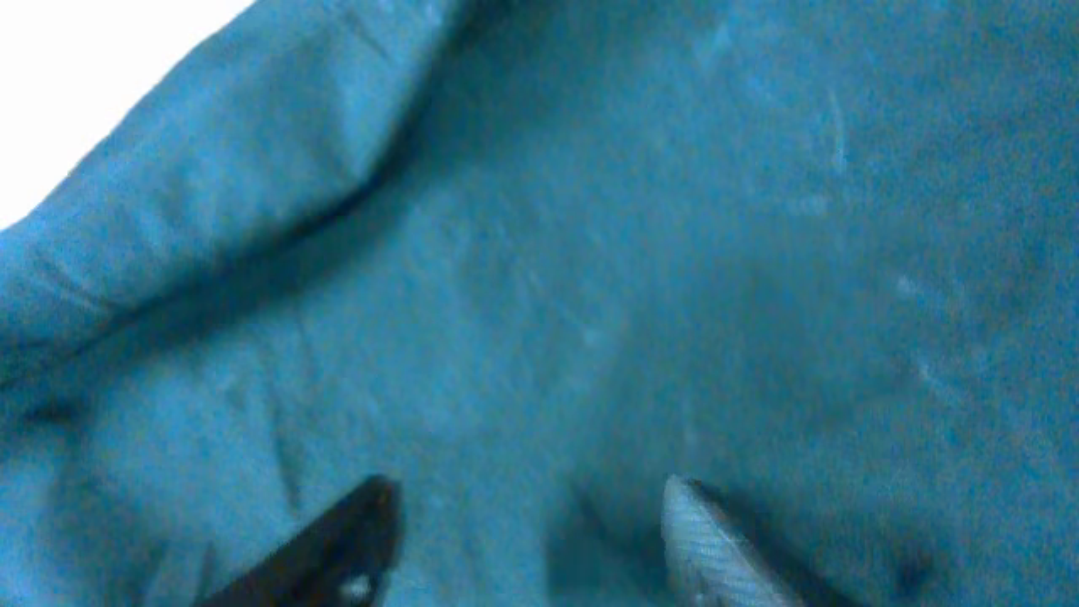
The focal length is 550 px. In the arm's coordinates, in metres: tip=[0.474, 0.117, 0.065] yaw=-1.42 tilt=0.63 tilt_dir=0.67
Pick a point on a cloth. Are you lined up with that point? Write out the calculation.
Cloth: pixel (526, 253)
Going straight down, the gripper lands at: (618, 444)
Error right in the picture ~ -0.029 m
Error up in the picture ~ 0.059 m
Picture right, in the arm's axes = (cos(yaw), sin(yaw)) = (cos(-1.42), sin(-1.42)) = (0.150, -0.989)
Picture up, in the arm's axes = (-sin(yaw), cos(yaw)) = (0.989, 0.150)
Move = error right * picture right + error up * picture up = -0.029 * (0.150, -0.989) + 0.059 * (0.989, 0.150) = (0.054, 0.038) m
Target = tip + move = (0.474, 0.117) + (0.054, 0.038) = (0.528, 0.155) m
Distance to move = sqrt(0.054**2 + 0.038**2) = 0.066 m
Lined up (within 0.02 m)? 0.066 >= 0.02, so no
